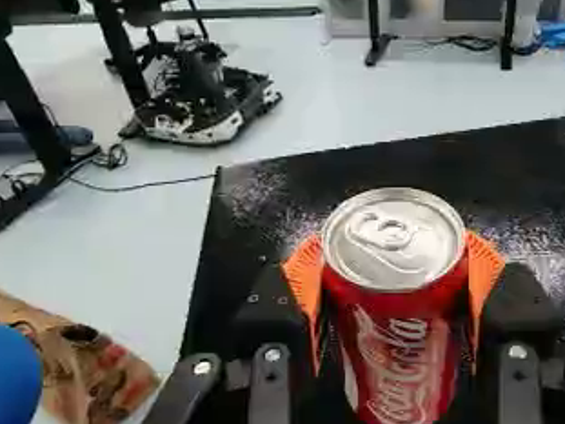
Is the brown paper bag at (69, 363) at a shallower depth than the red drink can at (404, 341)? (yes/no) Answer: no
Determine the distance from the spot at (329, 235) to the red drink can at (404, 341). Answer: 4.7 cm
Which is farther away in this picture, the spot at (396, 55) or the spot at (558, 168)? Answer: the spot at (396, 55)
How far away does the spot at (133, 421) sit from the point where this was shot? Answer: 116.4 cm
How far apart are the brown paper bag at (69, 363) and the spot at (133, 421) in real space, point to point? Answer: 21.9 cm
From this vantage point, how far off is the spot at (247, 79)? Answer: 236.4 cm
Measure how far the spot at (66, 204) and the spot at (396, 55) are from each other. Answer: 206.2 cm
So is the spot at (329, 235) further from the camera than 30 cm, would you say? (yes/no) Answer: no
